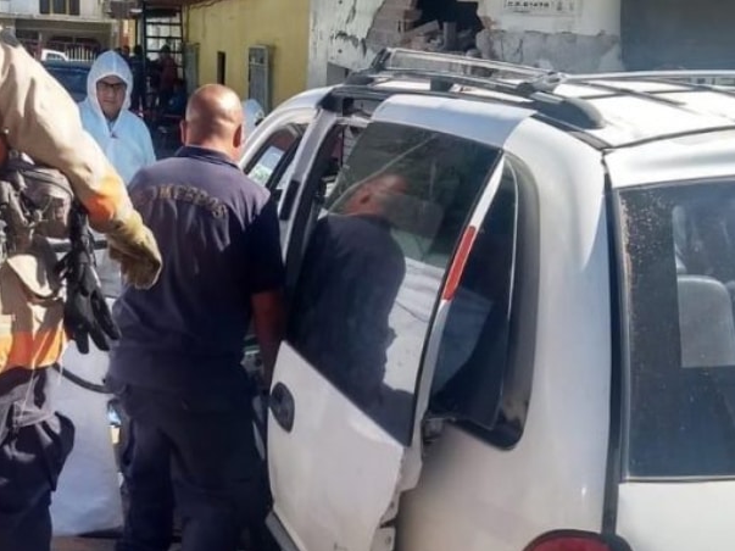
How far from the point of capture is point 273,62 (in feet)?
50.1

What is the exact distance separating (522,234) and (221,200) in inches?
49.3

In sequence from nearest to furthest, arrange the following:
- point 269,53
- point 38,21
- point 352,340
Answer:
point 352,340
point 269,53
point 38,21

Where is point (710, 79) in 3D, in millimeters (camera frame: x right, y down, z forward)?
(922, -525, 3612)

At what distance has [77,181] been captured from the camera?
3060mm

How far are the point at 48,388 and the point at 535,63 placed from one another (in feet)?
19.4

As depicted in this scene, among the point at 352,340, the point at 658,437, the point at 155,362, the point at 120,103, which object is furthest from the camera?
the point at 120,103

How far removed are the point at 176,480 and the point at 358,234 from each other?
39.5 inches

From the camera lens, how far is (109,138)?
749cm

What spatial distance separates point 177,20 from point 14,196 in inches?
1007

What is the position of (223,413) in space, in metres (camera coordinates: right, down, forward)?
(-0.40, 0.39, 3.61)

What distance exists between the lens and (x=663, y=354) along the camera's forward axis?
227cm

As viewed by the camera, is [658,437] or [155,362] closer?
[658,437]

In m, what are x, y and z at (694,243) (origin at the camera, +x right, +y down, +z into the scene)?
(0.59, -0.06, 2.41)

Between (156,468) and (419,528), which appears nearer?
(419,528)

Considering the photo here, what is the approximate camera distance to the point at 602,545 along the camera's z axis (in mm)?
2152

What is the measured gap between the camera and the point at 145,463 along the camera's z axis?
155 inches

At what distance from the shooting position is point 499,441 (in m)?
2.36

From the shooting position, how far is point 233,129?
376 cm

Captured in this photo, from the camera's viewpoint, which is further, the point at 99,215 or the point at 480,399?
the point at 99,215

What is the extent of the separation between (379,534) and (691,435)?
67 cm

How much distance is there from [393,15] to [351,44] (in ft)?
3.39

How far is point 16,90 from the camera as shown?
2985mm
